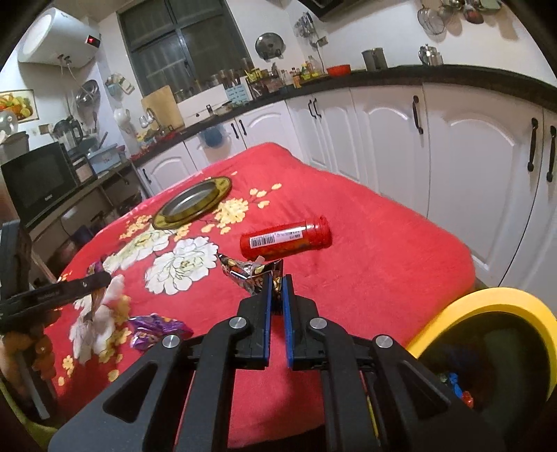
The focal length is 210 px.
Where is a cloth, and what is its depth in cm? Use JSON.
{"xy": [389, 272], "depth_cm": 16.3}
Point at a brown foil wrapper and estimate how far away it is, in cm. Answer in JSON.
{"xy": [248, 273], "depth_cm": 13.4}
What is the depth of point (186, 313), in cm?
19.7
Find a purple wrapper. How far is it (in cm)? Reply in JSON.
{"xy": [153, 327], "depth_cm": 16.0}
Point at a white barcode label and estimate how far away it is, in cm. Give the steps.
Pixel: (289, 234)
Edges: (250, 243), (302, 232)
Span in pixels = sqrt((302 - 250)^2 + (243 - 232)^2) = 53 px
True span: about 5.7 cm
Depth = focal length * true span / span in pixels = 210 * 5.7 / 53 = 22.6 cm
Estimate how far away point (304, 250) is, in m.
0.221
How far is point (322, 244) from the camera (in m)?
0.217
